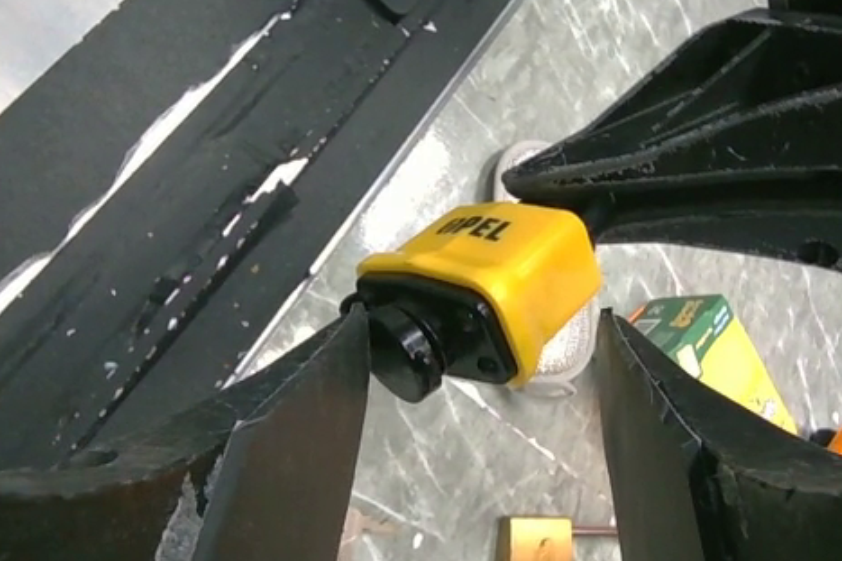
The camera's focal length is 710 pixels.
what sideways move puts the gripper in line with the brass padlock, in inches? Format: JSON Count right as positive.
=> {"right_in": 0.9}
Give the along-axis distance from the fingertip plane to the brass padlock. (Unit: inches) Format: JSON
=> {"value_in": 2.0}
